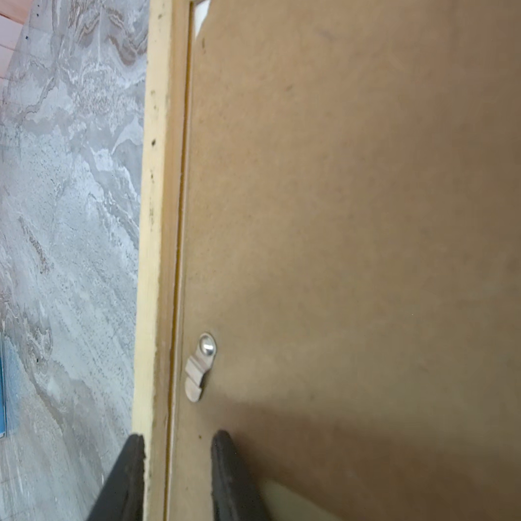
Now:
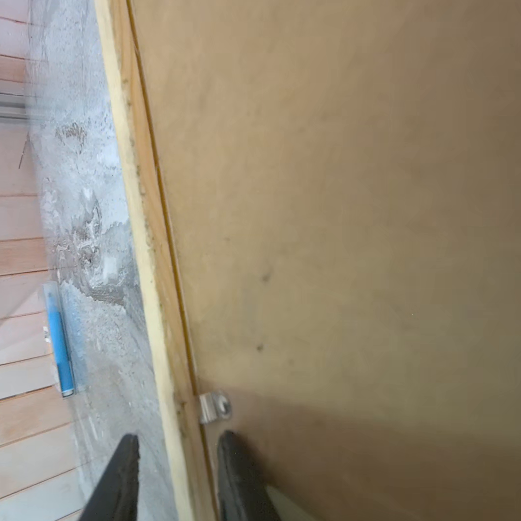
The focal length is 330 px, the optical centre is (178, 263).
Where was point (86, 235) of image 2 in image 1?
[35, 334]
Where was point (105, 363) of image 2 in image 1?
[39, 446]
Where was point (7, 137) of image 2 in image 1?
out of view
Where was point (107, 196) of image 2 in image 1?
[59, 335]
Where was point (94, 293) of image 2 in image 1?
[36, 385]
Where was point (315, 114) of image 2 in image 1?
[170, 513]
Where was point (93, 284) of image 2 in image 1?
[36, 377]
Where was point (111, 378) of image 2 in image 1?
[42, 463]
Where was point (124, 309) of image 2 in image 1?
[61, 429]
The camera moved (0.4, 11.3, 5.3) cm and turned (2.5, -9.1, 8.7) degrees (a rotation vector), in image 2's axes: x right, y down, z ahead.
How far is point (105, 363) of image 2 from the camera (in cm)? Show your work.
Same point in image 1: (39, 446)
Lens distortion: small, but non-square pixels can throw off triangulation
Depth by eye ~ 26.2 cm
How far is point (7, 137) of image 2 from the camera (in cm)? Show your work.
Same point in image 1: out of view, so can't triangulate
Depth by eye ~ 57.9 cm
